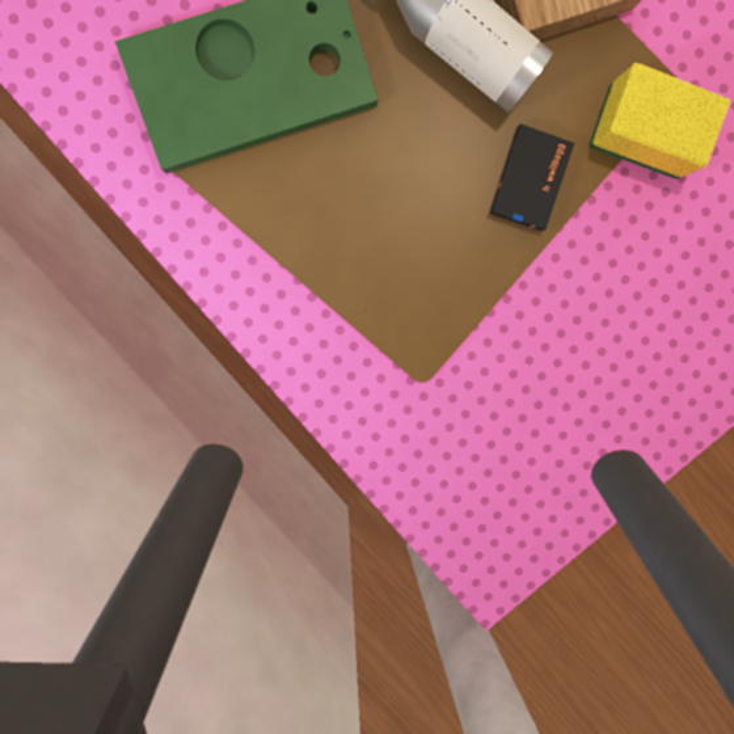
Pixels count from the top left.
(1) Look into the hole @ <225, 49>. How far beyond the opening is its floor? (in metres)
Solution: 0.008
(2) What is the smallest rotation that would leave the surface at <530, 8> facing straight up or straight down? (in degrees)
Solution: 0
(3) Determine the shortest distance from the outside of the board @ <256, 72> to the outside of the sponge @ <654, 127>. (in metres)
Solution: 0.201
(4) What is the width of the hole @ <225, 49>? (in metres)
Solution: 0.050
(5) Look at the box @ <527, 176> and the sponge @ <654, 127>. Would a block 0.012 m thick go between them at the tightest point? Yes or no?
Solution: yes
